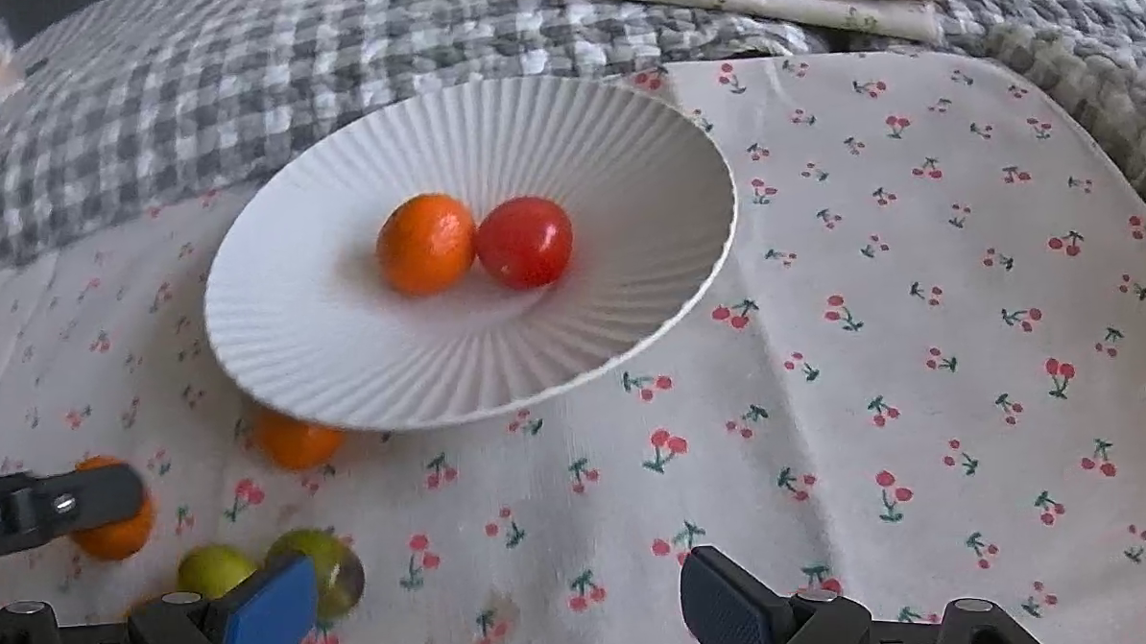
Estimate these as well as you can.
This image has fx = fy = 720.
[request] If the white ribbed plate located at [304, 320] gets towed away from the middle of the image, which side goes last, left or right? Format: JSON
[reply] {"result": "right"}
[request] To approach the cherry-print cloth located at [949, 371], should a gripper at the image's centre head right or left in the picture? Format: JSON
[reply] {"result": "right"}
